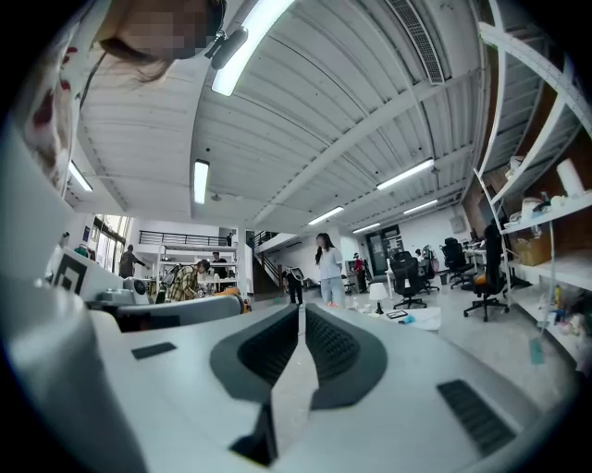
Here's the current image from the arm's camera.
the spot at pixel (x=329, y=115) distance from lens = 154.0 cm
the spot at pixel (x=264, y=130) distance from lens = 168.0 cm
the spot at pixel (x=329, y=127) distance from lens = 171.7 cm
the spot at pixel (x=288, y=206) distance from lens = 396.9 cm
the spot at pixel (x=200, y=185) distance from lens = 203.7 cm
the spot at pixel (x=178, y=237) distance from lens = 723.6 cm
